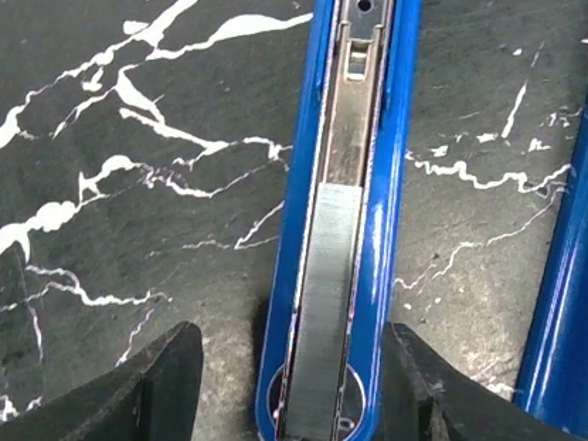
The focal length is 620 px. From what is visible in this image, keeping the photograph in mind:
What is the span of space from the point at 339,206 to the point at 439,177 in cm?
4.2

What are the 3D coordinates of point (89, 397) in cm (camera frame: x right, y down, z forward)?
(-3.2, 2.7, 9.5)

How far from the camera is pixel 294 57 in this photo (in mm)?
198

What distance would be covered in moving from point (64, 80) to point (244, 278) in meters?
0.088

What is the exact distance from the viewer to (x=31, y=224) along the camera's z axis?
0.202m

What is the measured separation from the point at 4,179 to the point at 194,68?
7.2 centimetres

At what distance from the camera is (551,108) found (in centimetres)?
18.7

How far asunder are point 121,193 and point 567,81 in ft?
0.471

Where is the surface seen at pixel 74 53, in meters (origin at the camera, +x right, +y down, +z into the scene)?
(-0.071, -0.054, 0.207)

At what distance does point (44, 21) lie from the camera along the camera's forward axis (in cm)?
20.9

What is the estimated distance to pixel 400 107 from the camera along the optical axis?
0.184 meters

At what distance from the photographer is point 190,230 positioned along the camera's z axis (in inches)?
7.72

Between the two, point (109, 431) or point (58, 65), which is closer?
point (109, 431)

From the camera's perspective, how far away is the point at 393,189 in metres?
0.182

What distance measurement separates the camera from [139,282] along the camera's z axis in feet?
0.643

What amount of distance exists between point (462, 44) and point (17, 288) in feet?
0.529

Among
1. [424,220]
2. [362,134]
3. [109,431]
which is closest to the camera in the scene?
[109,431]

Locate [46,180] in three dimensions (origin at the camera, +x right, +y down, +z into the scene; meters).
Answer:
(-0.080, -0.013, 0.203)

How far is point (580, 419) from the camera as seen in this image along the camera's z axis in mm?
153

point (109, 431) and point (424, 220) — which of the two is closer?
point (109, 431)

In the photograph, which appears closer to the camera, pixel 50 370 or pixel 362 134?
pixel 362 134

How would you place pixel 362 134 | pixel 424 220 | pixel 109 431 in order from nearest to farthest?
pixel 109 431
pixel 362 134
pixel 424 220

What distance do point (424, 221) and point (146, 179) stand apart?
0.291 feet
